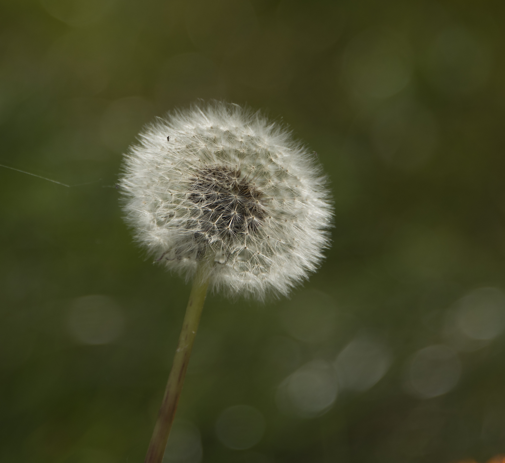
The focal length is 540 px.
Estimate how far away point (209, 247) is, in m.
0.104
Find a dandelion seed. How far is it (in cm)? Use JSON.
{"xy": [226, 199], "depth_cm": 10.7}
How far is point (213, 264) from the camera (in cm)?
10.3
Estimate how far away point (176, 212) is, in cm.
10.7
